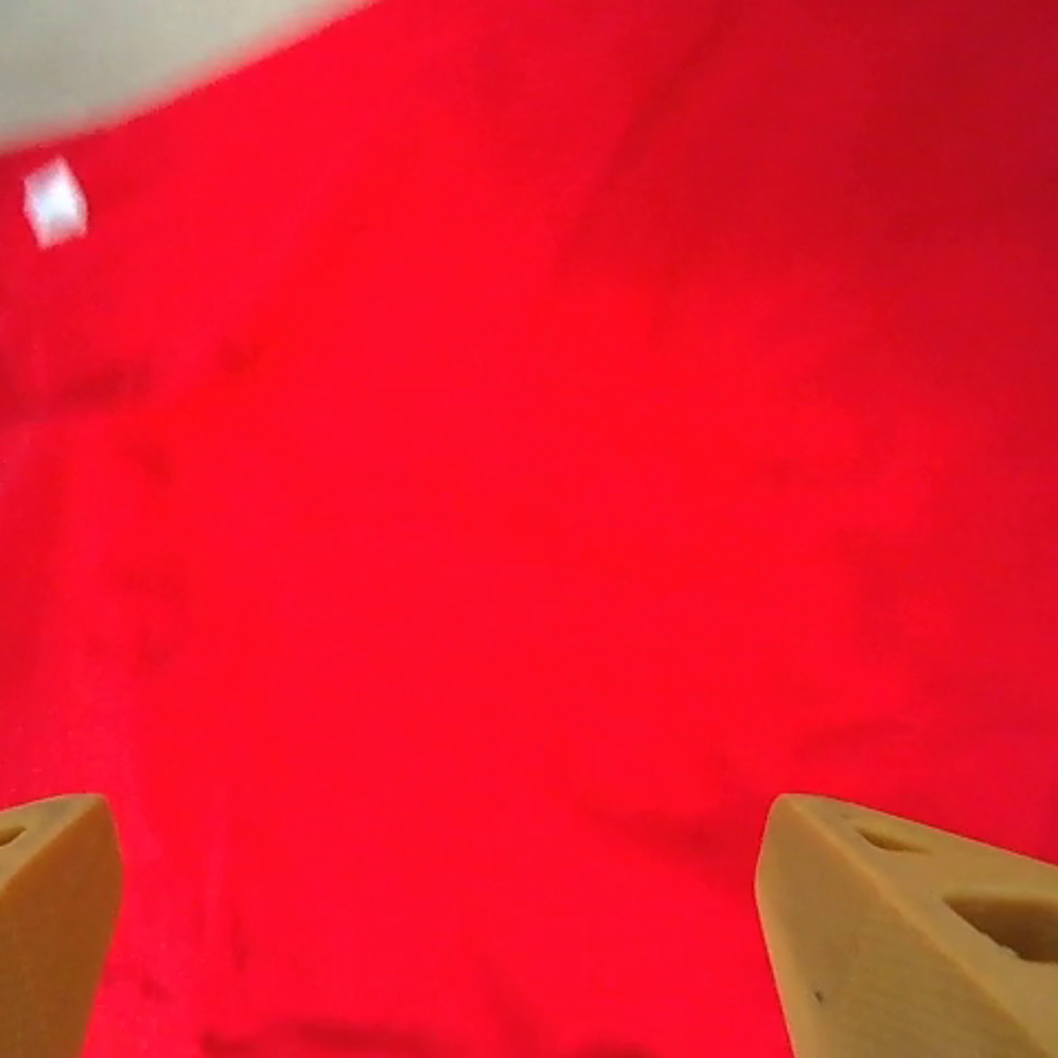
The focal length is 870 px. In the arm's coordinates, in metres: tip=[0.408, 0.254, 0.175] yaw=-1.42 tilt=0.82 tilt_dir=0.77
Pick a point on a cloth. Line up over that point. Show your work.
Cloth: at (543, 435)
Spot straight below the gripper: (764, 744)
Offset right in the picture: about -0.060 m
Offset up in the picture: about 0.090 m
Picture right, in the arm's axes = (cos(yaw), sin(yaw)) = (cos(-1.42), sin(-1.42)) = (0.150, -0.989)
Picture up, in the arm's axes = (-sin(yaw), cos(yaw)) = (0.989, 0.150)
Move = offset right * picture right + offset up * picture up = -0.060 * (0.150, -0.989) + 0.090 * (0.989, 0.150) = (0.080, 0.073) m
Target = tip + move = (0.408, 0.254) + (0.080, 0.073) = (0.488, 0.327) m
Length of the move = sqrt(0.080^2 + 0.073^2) = 0.108 m
Lined up to begin with (within 0.02 m)? 0.108 >= 0.02, so no
